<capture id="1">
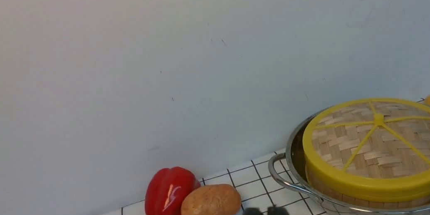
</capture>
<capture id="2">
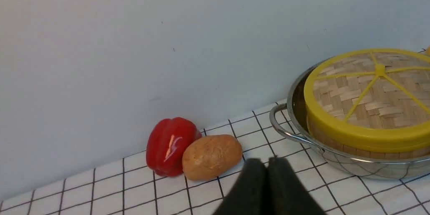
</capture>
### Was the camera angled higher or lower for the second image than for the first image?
Lower

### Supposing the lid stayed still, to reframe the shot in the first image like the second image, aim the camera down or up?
Down

